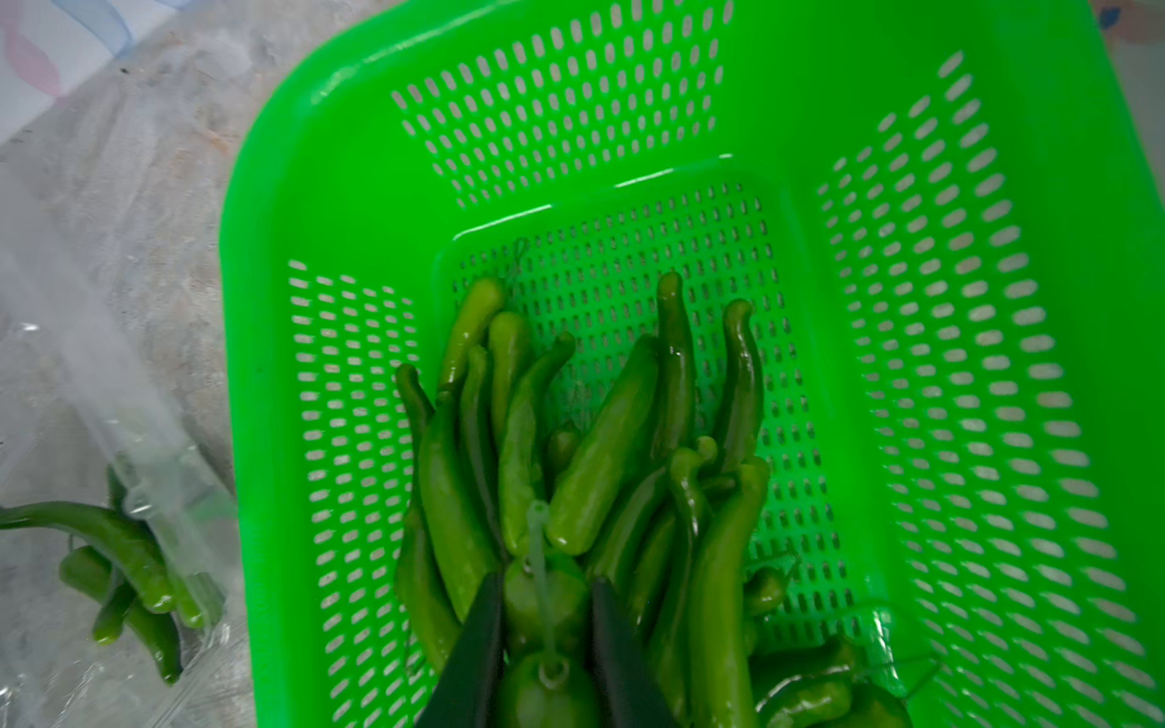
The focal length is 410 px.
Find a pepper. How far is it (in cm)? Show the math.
Location: (604, 463)
Edge pixels: (588, 432), (636, 459)
Apparent size = sqrt((636 - 588)**2 + (459 - 432)**2) = 55 px
True size ~ 2.1 cm
Depth = focal length * true size / apparent size = 410 * 2.1 / 55 = 15.7 cm
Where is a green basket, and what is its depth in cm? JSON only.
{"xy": [880, 168], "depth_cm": 15.3}
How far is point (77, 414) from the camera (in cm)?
30.2
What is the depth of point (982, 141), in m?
0.119
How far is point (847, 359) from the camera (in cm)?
18.1
